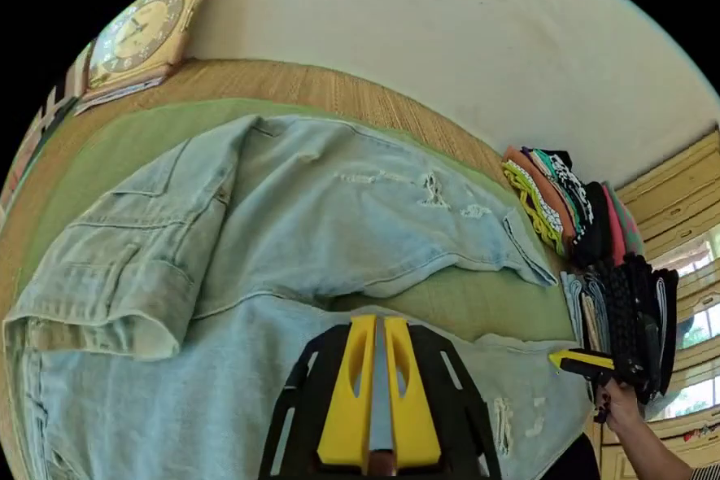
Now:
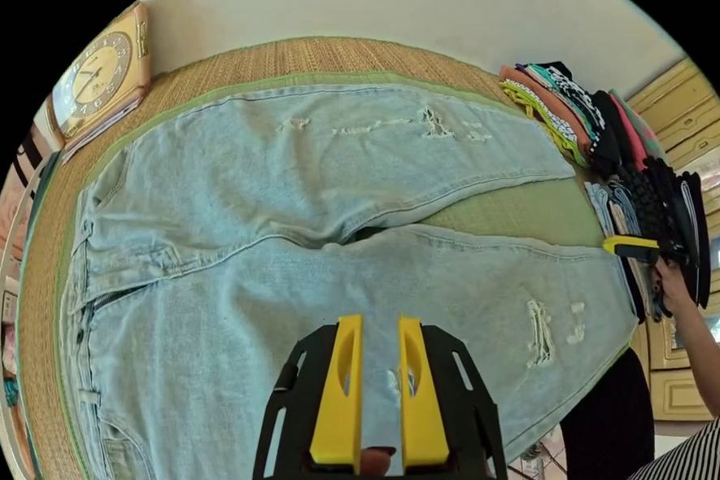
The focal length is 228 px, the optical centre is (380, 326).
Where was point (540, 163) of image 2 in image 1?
[522, 250]
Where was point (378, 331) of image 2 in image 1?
hidden
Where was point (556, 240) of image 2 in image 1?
[528, 333]
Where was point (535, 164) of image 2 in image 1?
[521, 254]
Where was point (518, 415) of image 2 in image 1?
out of view
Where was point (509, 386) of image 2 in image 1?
out of view
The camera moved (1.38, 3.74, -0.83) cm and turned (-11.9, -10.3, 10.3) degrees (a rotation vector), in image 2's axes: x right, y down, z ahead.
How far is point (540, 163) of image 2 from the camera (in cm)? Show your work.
Match in image 1: (522, 250)
Lens distortion: too large to triangulate
Depth ~ 31.9 cm
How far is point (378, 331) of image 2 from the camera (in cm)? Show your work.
Match in image 1: hidden, so can't triangulate
Depth ~ 19.7 cm
